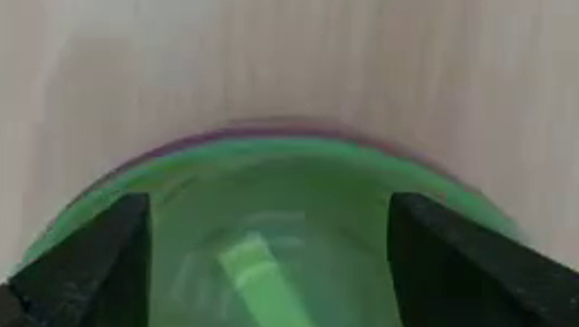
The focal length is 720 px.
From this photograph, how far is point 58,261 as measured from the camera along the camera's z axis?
0.259ft

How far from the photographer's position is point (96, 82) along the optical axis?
18.7cm

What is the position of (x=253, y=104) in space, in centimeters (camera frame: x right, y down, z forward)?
(-1.0, -1.5, 18.8)

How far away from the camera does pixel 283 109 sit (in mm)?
188

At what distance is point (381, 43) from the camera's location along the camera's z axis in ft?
0.60

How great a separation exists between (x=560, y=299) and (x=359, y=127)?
115 millimetres

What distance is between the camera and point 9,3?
0.18m

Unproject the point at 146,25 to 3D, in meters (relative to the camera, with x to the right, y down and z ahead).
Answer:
(-0.037, -0.036, 0.182)

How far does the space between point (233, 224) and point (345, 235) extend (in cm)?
2.5

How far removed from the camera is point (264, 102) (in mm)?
188

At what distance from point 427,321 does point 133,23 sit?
0.12 meters

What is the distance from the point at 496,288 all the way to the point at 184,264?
93 millimetres

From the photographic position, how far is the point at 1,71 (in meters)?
0.19

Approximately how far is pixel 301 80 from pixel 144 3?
45 millimetres

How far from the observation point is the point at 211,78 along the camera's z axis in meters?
0.19

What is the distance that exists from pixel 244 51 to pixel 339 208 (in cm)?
5.0

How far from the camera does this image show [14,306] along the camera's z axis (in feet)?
0.22

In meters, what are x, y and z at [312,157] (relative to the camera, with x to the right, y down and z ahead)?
(0.005, -0.001, 0.158)
